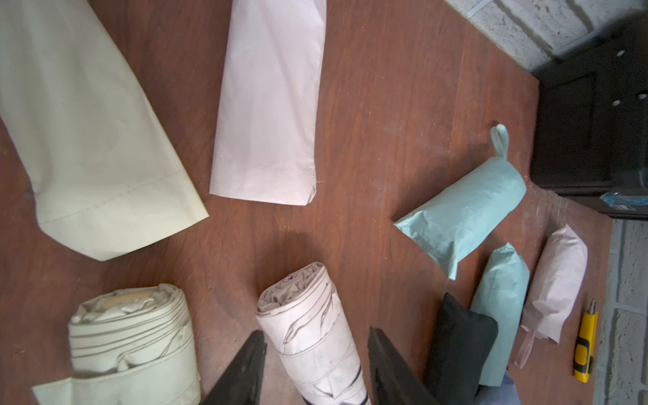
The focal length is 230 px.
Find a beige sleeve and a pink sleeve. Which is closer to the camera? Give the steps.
Beige sleeve: at (87, 123), depth ≈ 12.5 cm
Pink sleeve: at (269, 105), depth ≈ 18.0 cm
Comparison: 12.5 < 18.0
Answer: beige sleeve
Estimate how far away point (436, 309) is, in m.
0.296
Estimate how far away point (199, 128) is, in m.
0.182
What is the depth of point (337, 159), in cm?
22.9
